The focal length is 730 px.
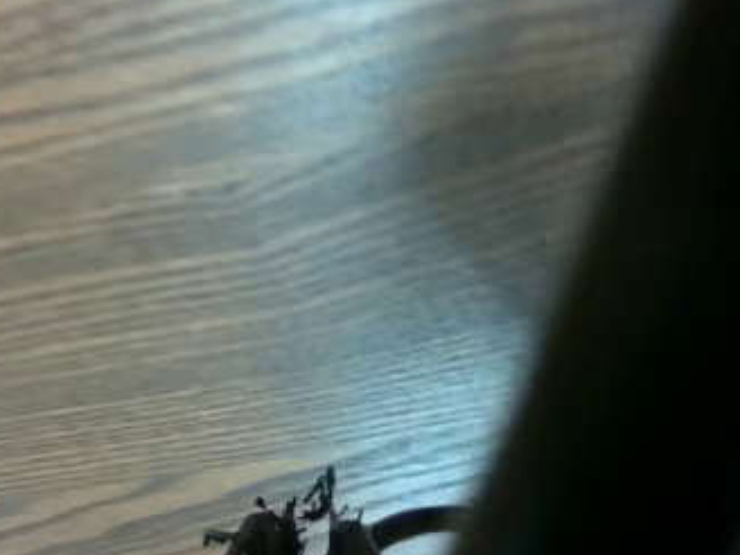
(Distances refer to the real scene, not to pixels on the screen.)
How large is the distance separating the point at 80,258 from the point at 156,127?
0.049m

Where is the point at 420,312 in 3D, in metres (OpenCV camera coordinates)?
(0.014, 0.010, 0.209)

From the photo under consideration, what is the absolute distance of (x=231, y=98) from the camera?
191 mm

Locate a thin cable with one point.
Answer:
(418, 526)

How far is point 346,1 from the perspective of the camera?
179mm

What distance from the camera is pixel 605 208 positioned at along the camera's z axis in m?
0.191

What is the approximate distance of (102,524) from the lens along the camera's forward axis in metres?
0.256

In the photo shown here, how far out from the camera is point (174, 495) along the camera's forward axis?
24.6 cm

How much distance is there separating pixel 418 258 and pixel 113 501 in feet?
0.464

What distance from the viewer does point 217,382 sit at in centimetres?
22.6

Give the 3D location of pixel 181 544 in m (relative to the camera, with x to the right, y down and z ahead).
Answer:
(-0.067, 0.095, 0.255)

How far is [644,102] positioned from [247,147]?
0.329 feet

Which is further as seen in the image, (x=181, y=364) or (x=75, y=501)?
(x=75, y=501)

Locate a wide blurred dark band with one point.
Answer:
(736, 222)

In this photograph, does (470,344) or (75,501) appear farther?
(75,501)

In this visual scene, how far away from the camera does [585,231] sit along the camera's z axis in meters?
0.194

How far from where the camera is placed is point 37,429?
9.56 inches

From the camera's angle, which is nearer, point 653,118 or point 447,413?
point 653,118

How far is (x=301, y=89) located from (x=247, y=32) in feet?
0.064
